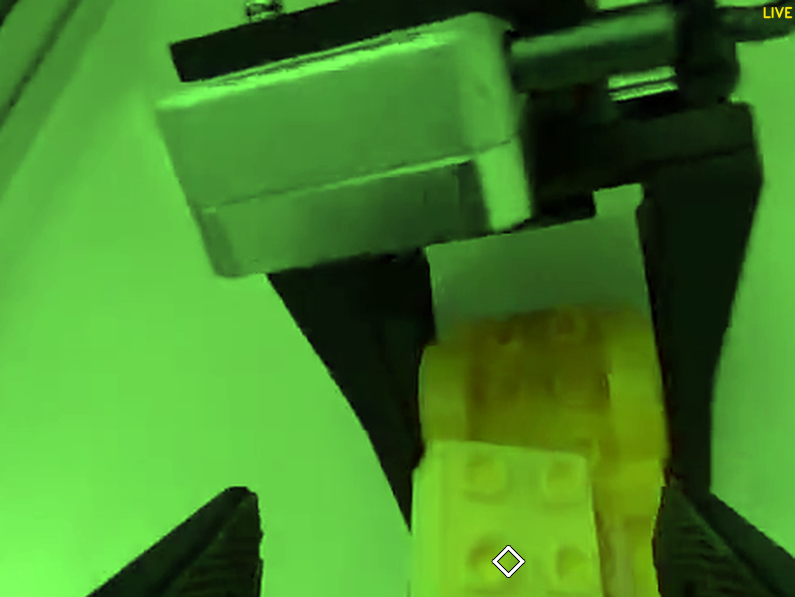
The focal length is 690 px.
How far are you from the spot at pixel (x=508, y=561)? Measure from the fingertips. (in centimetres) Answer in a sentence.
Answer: It measures 3.4 cm.
